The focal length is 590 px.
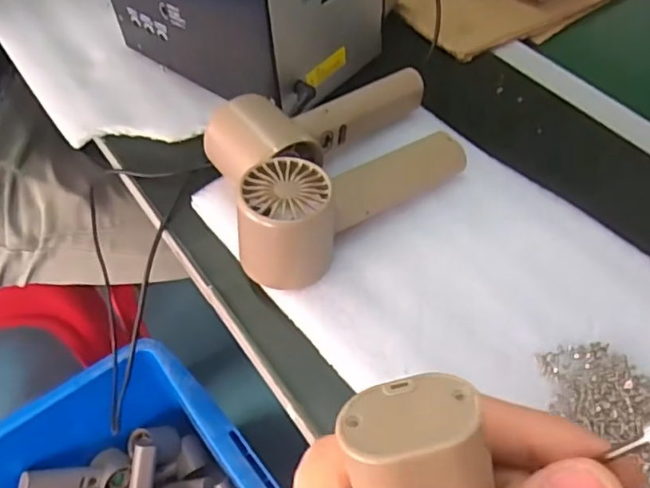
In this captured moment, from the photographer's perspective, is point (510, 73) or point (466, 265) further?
point (510, 73)

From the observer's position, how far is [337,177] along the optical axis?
15.25 inches

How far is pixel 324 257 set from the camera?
35.8 cm

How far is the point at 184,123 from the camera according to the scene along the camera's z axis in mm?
447

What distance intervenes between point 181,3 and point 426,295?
0.268m

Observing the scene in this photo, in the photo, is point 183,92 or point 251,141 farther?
point 183,92

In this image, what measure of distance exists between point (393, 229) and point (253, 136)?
10.7 cm

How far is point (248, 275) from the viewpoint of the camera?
0.358 m

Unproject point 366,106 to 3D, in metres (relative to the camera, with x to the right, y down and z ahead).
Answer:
(0.028, -0.093, 0.404)

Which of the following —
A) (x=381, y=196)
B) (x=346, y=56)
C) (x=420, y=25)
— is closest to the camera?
(x=381, y=196)

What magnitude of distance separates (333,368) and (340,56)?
241mm

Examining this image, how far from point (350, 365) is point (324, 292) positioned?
0.047 metres

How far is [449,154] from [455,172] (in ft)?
0.042

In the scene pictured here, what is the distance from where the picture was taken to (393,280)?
14.06 inches

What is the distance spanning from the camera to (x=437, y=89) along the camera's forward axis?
46.2 cm

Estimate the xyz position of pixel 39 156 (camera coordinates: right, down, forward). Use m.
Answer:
(-0.332, -0.102, 0.698)

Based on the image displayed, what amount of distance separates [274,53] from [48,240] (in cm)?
38.7

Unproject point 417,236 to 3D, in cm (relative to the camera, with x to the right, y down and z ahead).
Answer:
(5.9, -0.5, 37.7)

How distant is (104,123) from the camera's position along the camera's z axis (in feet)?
1.463

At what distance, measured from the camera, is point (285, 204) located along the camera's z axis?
32.4 cm

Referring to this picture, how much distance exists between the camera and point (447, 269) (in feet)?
1.179

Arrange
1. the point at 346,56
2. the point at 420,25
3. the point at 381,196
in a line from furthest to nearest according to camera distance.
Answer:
the point at 420,25, the point at 346,56, the point at 381,196

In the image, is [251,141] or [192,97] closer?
[251,141]
